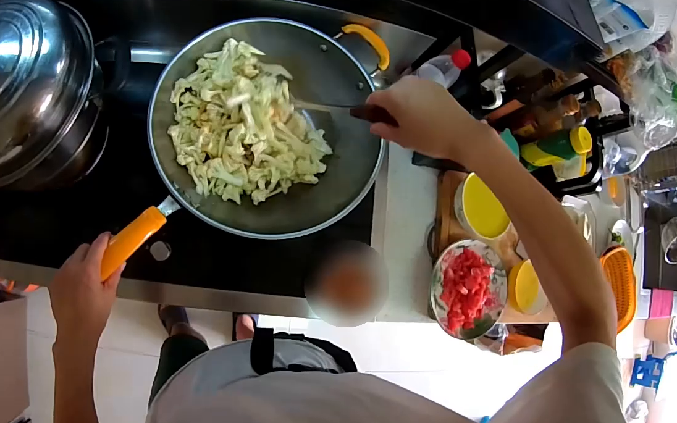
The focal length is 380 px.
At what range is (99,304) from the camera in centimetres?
35.7

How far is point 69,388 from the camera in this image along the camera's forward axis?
1.001 feet

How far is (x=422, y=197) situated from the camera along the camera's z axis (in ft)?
2.625

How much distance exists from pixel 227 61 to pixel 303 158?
0.644 feet

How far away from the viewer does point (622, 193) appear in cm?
104.5

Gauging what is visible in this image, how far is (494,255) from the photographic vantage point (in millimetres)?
783

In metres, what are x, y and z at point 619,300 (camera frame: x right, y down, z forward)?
(0.927, 0.258, 0.955)

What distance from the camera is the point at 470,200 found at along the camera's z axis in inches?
28.10

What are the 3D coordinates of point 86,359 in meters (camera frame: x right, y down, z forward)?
(-0.278, 0.164, 0.331)

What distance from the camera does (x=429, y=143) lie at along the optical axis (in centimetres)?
35.2

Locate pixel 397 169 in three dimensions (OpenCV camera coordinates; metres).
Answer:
(0.126, -0.088, 0.796)

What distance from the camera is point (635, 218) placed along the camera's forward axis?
1035mm

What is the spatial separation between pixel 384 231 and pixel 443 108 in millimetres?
432

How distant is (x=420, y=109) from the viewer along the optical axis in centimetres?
35.1

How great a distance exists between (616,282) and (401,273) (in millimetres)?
813
